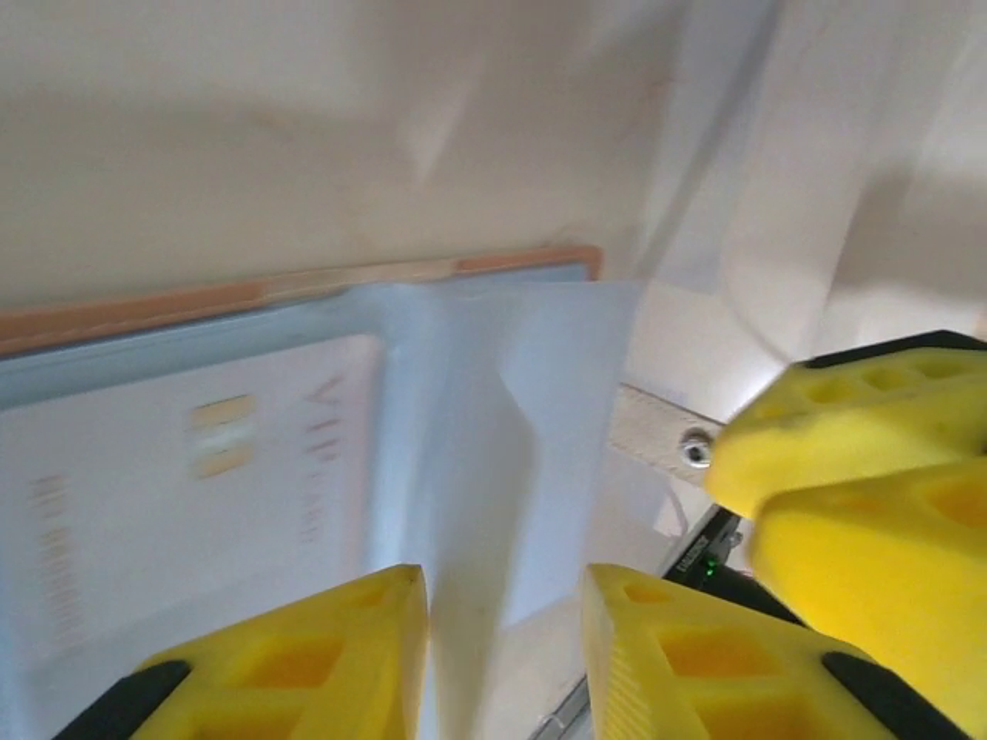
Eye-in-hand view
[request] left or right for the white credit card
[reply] left
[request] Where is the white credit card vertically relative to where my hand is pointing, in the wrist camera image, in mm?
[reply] up by 20 mm
